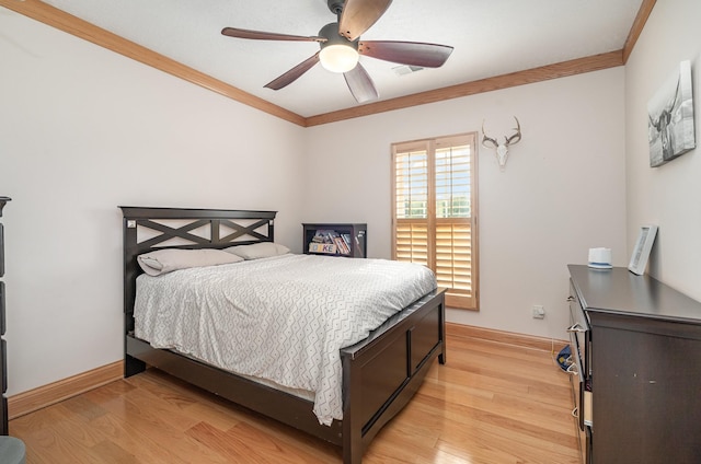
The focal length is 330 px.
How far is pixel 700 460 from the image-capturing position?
1.16 m

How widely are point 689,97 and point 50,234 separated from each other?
3.73 meters

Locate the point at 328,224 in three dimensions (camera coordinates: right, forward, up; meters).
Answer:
(-0.28, 4.08, 0.09)

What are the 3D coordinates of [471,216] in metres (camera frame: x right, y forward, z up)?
(1.27, 3.43, 0.17)

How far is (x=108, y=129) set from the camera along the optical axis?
8.38ft

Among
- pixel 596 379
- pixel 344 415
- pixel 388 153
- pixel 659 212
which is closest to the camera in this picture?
pixel 596 379

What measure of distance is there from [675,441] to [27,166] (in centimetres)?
362

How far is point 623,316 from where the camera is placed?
4.02ft

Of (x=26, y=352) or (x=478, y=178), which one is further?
(x=478, y=178)

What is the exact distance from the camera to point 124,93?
2643 millimetres

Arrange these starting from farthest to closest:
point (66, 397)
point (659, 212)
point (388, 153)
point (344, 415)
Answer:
point (388, 153), point (66, 397), point (659, 212), point (344, 415)

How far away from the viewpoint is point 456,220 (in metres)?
3.51

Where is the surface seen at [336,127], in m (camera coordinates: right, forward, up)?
(-0.18, 4.37, 1.40)

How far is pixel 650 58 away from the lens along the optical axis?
2.11 metres

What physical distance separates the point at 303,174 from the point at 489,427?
3659mm

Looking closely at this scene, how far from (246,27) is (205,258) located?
186 cm

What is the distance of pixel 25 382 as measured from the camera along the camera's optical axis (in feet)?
7.02

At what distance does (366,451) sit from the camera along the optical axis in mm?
1743

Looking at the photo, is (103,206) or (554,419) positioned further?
(103,206)

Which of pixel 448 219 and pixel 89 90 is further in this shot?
pixel 448 219

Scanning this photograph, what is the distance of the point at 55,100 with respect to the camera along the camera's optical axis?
228 cm

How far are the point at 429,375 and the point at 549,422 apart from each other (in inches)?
33.6

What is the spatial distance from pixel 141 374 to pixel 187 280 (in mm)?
1057
